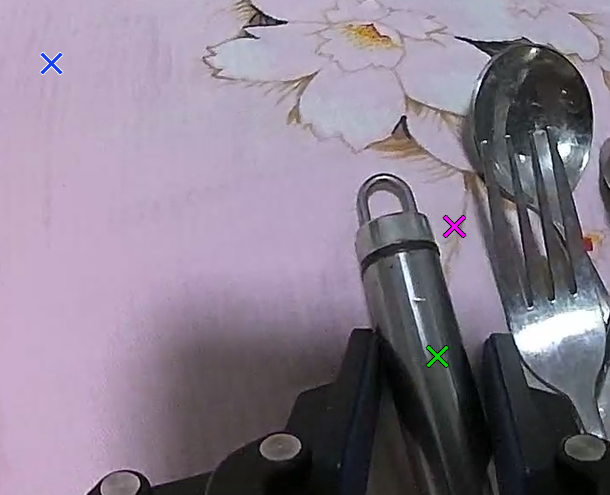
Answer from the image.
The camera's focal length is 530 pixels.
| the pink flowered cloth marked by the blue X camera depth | 156 millimetres |
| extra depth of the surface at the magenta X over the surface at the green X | 28 millimetres |
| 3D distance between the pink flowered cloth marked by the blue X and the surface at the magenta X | 139 millimetres |
